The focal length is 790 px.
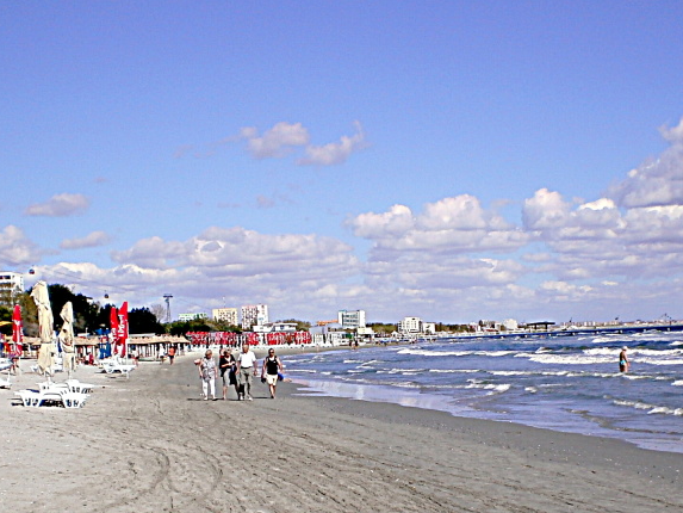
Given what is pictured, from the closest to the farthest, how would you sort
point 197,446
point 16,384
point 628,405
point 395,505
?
point 395,505
point 197,446
point 628,405
point 16,384

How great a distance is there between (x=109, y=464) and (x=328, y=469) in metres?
3.15

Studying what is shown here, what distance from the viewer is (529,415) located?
19166 millimetres

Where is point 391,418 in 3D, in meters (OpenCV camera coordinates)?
(1.22, 3.98, 18.98)

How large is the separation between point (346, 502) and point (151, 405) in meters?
15.2

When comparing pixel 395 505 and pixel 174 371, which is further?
pixel 174 371

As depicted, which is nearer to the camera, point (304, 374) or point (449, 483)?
point (449, 483)

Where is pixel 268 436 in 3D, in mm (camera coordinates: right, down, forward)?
(-1399, 3466, 14818)

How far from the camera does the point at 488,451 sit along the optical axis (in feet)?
41.9

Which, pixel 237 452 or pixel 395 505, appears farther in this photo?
pixel 237 452

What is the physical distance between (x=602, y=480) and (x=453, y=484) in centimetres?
201

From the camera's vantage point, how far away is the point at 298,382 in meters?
37.7

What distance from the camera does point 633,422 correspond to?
56.6ft

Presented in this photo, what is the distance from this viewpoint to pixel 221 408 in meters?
21.3

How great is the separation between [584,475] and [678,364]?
34.8 m

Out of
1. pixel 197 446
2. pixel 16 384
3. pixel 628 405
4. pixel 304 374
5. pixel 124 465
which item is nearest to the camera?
pixel 124 465

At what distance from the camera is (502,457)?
12.1m

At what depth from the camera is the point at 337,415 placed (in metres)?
19.7

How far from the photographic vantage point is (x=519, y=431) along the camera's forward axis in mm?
15791

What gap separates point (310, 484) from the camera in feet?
31.5

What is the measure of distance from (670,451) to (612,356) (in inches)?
1696

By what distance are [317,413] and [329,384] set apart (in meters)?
15.4

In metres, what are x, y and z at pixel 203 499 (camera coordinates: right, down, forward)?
(-1.56, 2.75, 8.62)
